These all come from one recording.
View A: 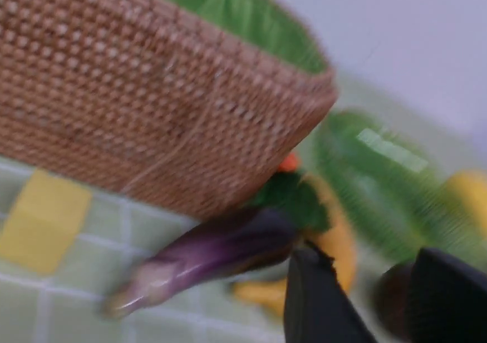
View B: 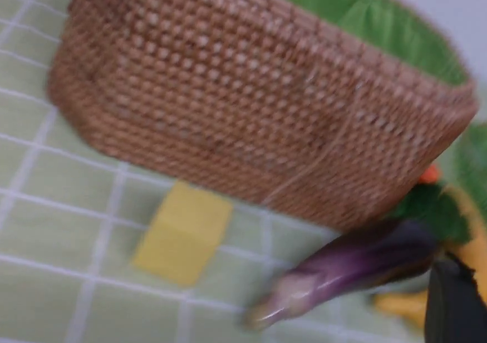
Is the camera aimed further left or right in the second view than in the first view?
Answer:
left
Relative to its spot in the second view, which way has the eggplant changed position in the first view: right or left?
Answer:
left
